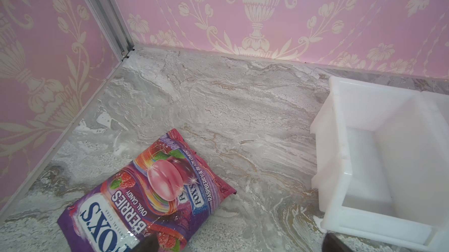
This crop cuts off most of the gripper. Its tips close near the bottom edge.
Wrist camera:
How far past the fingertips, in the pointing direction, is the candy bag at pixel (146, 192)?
8 cm forward.
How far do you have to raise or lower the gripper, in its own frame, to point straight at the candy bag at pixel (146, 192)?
The gripper should go 4 cm down.
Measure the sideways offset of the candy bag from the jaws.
I'd say 10 cm to the left.
